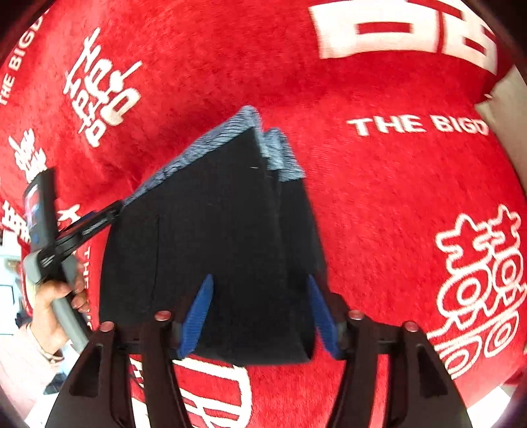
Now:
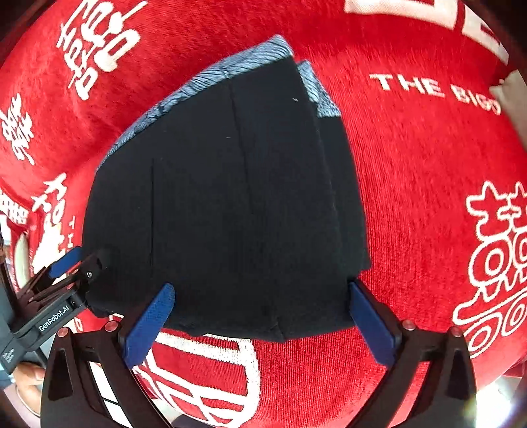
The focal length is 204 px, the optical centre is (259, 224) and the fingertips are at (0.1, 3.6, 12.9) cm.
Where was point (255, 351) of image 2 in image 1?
[246, 369]
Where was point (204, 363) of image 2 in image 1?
[206, 379]
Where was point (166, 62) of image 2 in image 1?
[165, 119]
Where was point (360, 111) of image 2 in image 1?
[336, 163]
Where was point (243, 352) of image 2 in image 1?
[236, 370]
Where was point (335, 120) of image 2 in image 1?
[298, 182]
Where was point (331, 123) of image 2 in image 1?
[294, 186]
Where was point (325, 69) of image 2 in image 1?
[307, 120]
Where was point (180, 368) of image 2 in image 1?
[186, 383]
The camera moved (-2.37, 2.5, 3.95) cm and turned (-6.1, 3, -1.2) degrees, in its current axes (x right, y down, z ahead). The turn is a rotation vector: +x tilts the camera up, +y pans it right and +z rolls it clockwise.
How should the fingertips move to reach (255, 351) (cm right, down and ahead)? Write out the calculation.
In image 1: (246, 369)
Lens distortion: too large to triangulate
Estimated depth ≈ 16.1 cm
Right of the camera ≈ -0.3 cm
Down from the camera ≈ 11.8 cm
Offset = (right, down, depth) - fingertips = (-0.3, 11.8, 16.1) - (0.1, 3.6, 12.9) = (-0.4, 8.2, 3.2) cm
Between the fingers? no
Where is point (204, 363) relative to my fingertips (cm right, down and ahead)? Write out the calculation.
In image 1: (206, 379)
Lens distortion: too large to triangulate
Estimated depth ≈ 17.7 cm
Right of the camera ≈ -5.9 cm
Down from the camera ≈ 15.2 cm
Offset = (right, down, depth) - fingertips = (-5.9, 15.2, 17.7) - (0.1, 3.6, 12.9) = (-6.0, 11.6, 4.8) cm
Between the fingers? no
